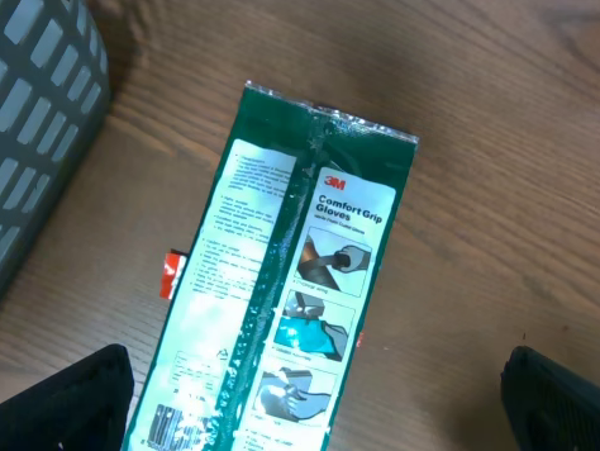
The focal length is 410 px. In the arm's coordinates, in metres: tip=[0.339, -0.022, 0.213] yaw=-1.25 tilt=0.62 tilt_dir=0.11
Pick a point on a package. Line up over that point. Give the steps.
Package: at (285, 274)
Spot straight below the gripper: (271, 314)
Offset right in the picture: about 0.009 m
Offset up in the picture: about 0.028 m
Picture right, in the arm's axes = (cos(yaw), sin(yaw)) = (cos(-1.25), sin(-1.25)) = (0.315, -0.949)
Picture up, in the arm's axes = (-sin(yaw), cos(yaw)) = (0.949, 0.315)
Move = offset right * picture right + offset up * picture up = 0.009 * (0.315, -0.949) + 0.028 * (0.949, 0.315) = (0.029, 0.000) m
Goal = tip + move = (0.339, -0.022) + (0.029, 0.000) = (0.368, -0.022) m
Distance to move = sqrt(0.029^2 + 0.000^2) = 0.029 m
Already lined up (within 0.02 m)? 0.029 >= 0.02, so no
